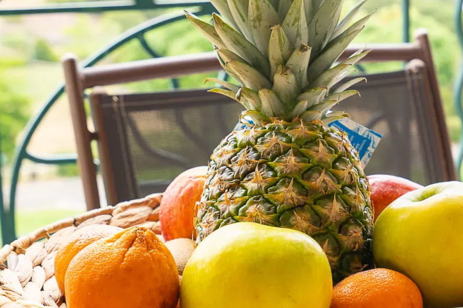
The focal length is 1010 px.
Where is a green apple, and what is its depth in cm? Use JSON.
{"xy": [255, 282], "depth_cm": 52.2}
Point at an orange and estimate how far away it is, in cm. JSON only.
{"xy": [122, 282], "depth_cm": 52.2}
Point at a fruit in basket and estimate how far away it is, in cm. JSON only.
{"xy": [282, 64], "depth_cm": 64.5}
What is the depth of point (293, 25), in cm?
63.9
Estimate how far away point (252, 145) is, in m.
0.647
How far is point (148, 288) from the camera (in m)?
0.533
